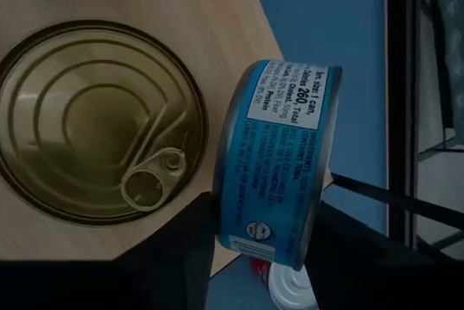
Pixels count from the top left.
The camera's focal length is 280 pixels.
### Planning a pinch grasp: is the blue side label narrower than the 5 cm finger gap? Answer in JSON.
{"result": true}

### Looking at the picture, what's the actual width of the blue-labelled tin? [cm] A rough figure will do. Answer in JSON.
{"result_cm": 3}

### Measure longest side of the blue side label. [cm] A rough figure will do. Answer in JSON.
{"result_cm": 7}

